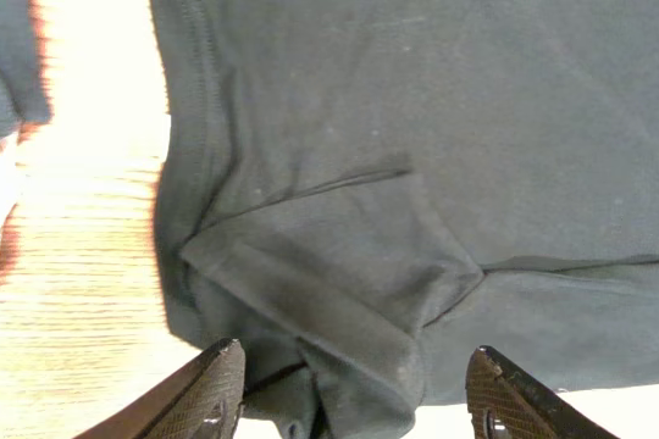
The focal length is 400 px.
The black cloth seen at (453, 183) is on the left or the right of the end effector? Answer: Right.
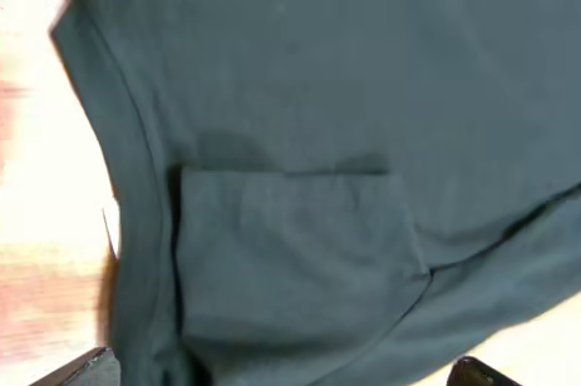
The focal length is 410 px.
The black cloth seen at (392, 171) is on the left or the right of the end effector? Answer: Right.
